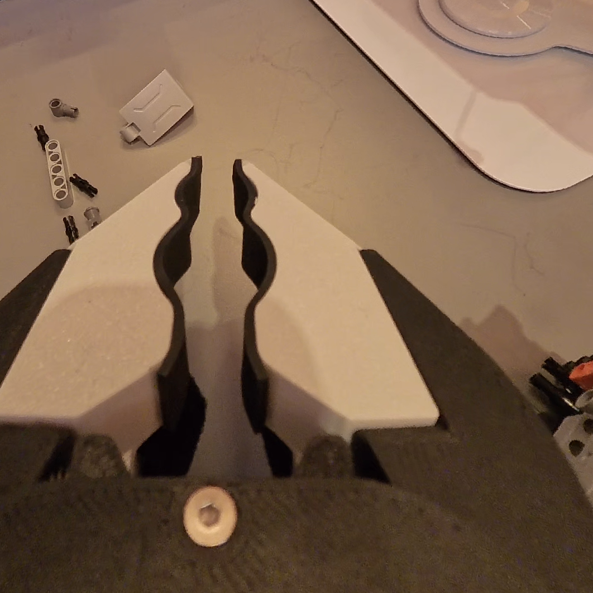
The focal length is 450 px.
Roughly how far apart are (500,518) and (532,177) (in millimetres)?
203

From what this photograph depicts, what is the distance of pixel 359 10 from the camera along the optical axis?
0.864ft

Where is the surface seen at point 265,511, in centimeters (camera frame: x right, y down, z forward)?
(-0.4, 2.3, 5.6)

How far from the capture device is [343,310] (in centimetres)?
8.5

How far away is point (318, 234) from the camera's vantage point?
0.10 meters

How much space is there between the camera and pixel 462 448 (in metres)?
0.07

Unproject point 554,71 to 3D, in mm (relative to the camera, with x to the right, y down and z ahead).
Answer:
(138, -125, 254)

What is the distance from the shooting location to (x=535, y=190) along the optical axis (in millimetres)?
227

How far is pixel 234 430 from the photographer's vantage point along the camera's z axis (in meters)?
0.18

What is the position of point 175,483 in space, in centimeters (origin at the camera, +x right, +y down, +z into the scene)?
(-1.5, 2.1, 5.6)

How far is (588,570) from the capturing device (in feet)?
0.21

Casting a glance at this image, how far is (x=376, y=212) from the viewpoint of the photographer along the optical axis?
0.716 ft

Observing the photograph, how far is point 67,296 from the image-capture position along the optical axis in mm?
78
